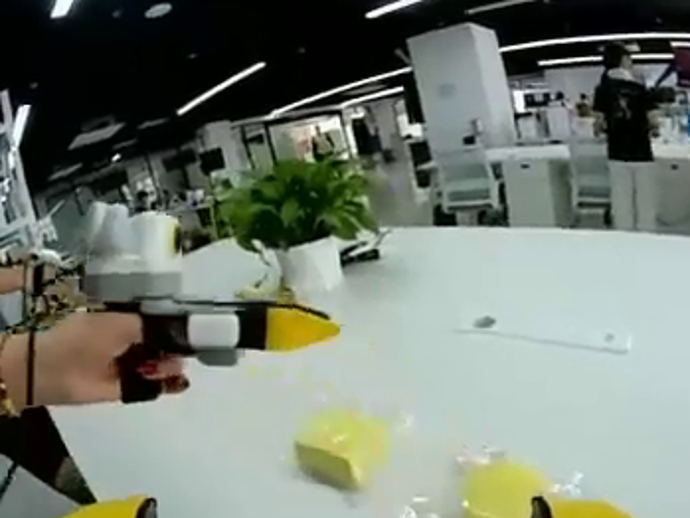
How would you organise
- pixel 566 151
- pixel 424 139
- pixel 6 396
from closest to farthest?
pixel 6 396 < pixel 566 151 < pixel 424 139

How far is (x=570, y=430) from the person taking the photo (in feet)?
1.267

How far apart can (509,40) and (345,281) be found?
244.24 inches

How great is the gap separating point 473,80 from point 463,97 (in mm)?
302

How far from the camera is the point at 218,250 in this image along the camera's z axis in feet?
6.330

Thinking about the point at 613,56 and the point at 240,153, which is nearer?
the point at 613,56

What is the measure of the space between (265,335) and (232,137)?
6076 millimetres

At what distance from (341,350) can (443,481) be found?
1.153ft

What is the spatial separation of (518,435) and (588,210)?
10.311ft

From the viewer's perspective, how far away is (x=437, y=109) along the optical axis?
554.1cm

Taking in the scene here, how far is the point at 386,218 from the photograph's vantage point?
505.3 cm

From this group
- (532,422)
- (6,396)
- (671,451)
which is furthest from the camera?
(532,422)

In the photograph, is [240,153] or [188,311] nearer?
[188,311]

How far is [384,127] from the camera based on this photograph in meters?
5.856

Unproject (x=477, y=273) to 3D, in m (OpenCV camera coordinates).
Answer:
(0.296, 0.028, 0.903)

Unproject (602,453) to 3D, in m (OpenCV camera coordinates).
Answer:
(0.269, 0.191, 0.337)

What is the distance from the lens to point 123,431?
582mm

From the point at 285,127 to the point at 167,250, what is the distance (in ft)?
19.523

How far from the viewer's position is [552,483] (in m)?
0.326

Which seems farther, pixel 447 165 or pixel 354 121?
pixel 354 121

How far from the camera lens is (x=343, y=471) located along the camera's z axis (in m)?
0.392

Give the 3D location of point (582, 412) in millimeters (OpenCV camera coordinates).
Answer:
(280, 170, 408)

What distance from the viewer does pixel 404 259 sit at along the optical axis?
1.114 metres
